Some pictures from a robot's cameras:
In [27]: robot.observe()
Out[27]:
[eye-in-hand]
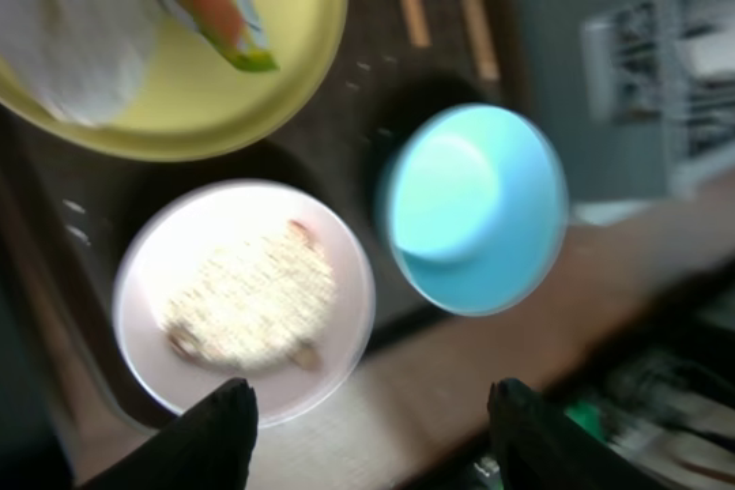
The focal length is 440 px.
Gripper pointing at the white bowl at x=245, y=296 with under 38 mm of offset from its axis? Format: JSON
{"value": false}

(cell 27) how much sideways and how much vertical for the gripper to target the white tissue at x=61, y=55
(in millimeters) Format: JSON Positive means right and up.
{"right_mm": -142, "up_mm": 62}

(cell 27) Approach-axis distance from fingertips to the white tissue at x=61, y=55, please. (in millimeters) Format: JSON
{"value_mm": 148}

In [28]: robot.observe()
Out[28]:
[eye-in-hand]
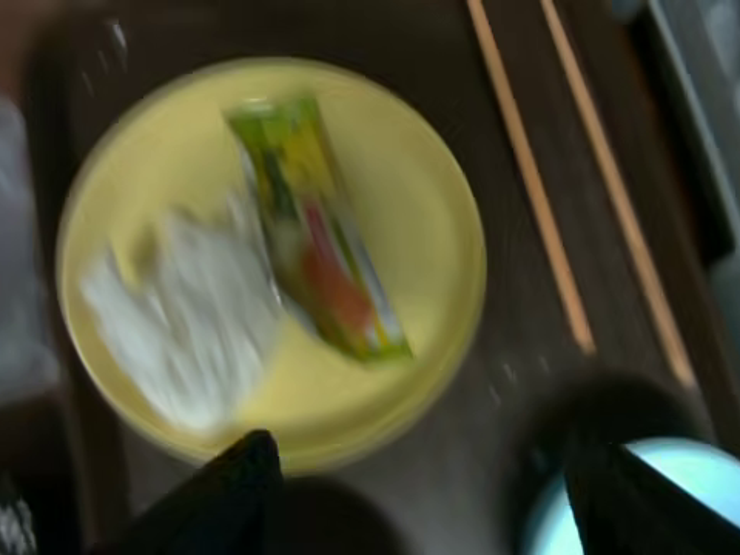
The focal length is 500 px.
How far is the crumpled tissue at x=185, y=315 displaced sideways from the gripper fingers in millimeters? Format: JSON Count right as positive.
{"right_mm": -94}

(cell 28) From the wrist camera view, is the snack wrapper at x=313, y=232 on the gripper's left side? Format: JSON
{"value": true}

